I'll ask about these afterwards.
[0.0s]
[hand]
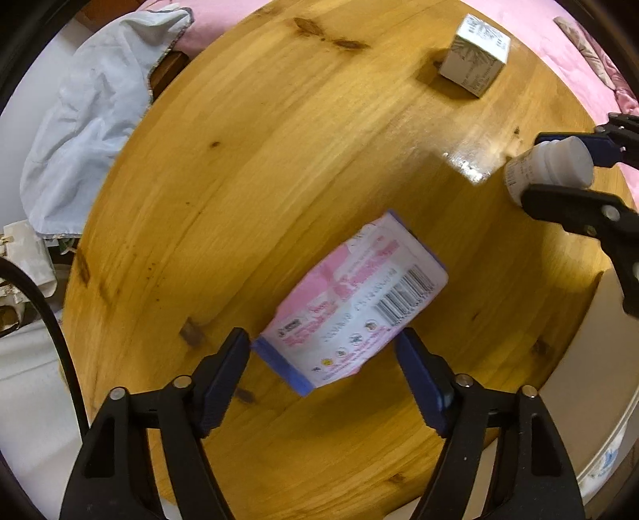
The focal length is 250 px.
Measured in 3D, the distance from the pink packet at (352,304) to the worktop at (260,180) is 7.8 centimeters.
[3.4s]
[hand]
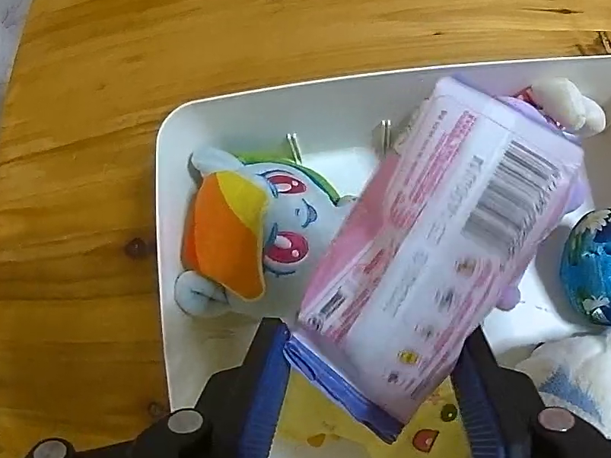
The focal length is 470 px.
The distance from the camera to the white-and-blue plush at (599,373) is 21.4 centimeters.
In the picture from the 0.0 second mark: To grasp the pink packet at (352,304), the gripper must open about 4.8 centimeters.
